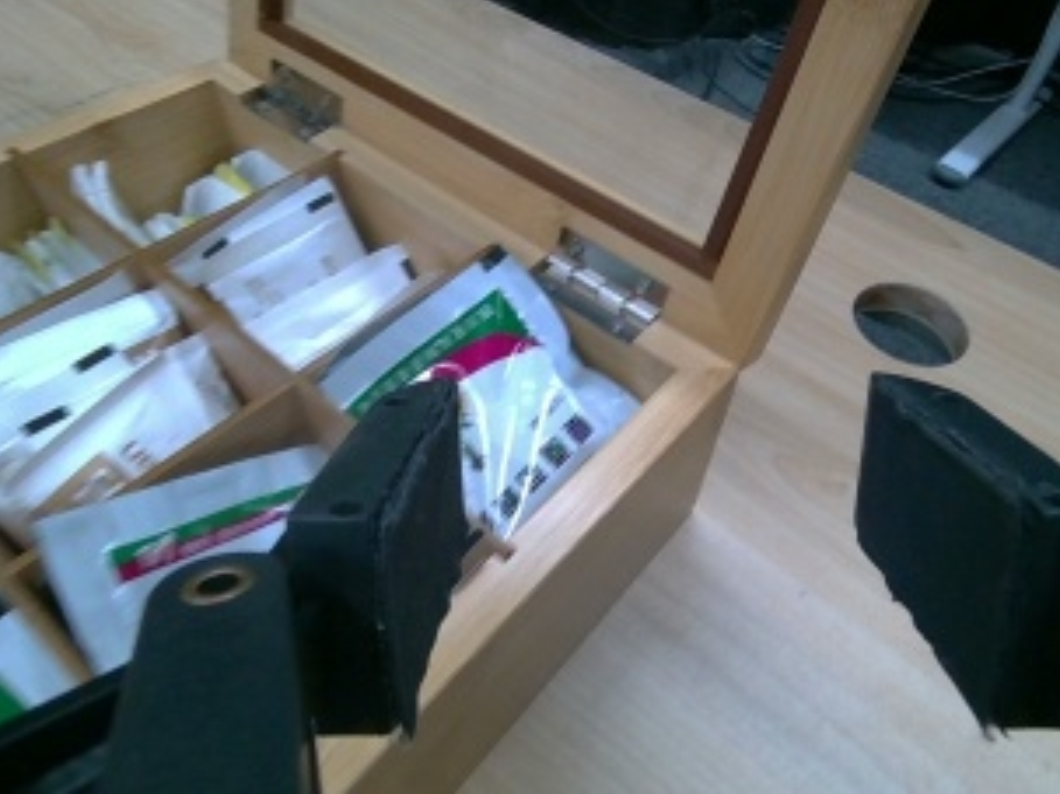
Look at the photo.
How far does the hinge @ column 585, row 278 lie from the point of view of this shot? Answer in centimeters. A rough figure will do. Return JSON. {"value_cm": 22}
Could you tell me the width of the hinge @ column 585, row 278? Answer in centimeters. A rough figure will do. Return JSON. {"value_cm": 2}
